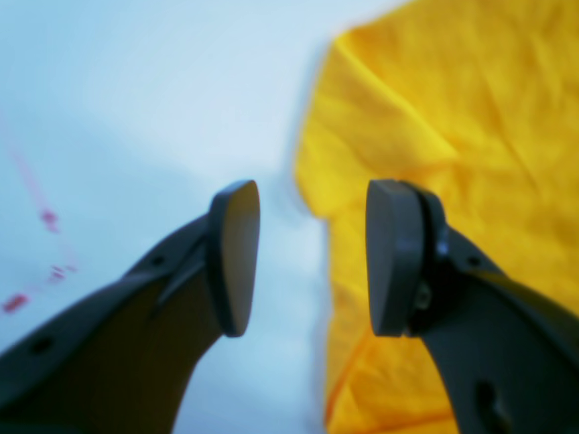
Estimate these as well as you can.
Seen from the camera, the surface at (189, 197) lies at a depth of 0.22 m.
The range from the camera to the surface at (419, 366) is 0.18 m.
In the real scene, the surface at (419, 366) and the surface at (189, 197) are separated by 0.16 m, point to point.
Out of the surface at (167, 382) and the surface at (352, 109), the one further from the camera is the surface at (352, 109).
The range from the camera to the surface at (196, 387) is 0.23 m.
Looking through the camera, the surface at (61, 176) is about 0.26 m away.
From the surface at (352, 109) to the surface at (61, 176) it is 0.20 m.
